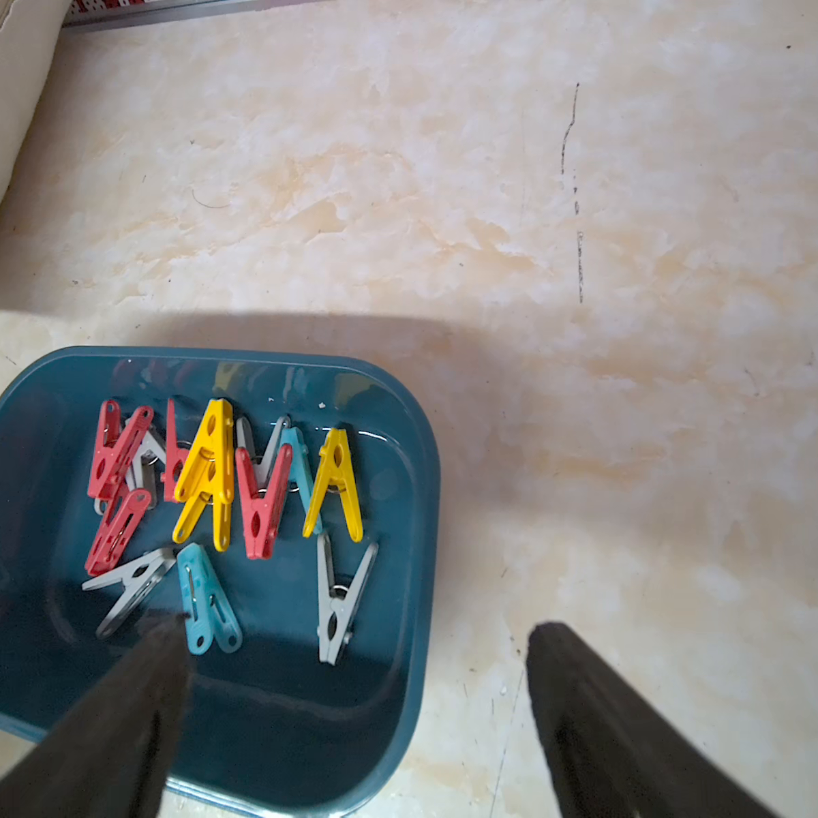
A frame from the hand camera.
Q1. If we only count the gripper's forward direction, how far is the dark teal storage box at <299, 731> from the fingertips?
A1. ~6.4 cm

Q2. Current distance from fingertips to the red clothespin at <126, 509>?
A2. ~21.2 cm

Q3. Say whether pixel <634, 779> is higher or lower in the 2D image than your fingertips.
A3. Lower

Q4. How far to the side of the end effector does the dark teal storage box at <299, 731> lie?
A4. 2.4 cm to the left

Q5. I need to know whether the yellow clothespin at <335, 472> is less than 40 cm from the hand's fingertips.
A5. Yep

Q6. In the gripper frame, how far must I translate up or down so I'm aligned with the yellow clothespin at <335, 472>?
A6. 5.0 cm down

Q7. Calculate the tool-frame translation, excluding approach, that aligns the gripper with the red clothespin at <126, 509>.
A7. 13.0 cm to the left and 8.1 cm down

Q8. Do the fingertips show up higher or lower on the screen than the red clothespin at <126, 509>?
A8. Lower

